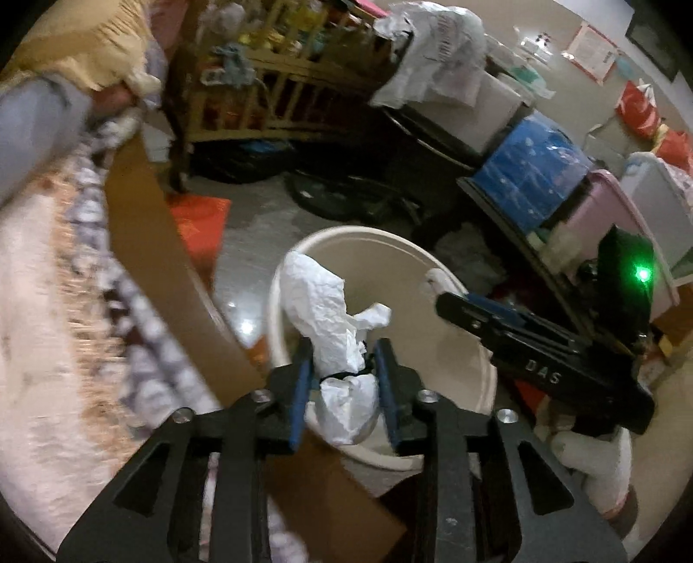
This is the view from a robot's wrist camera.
Q: Estimate the distance that separates the surface at (487, 340) and the crumpled white tissue at (334, 329). Answer in centimeters. Format: JSON
A: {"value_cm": 9.5}
Q: Depth check: which is nearer the camera, the surface at (430, 185) or the surface at (303, 321)? Format: JSON
A: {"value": "surface at (303, 321)"}
Q: I want to know how far the surface at (560, 194) is from the surface at (526, 246). Answer in centimeters. Format: JSON
A: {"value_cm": 21.2}
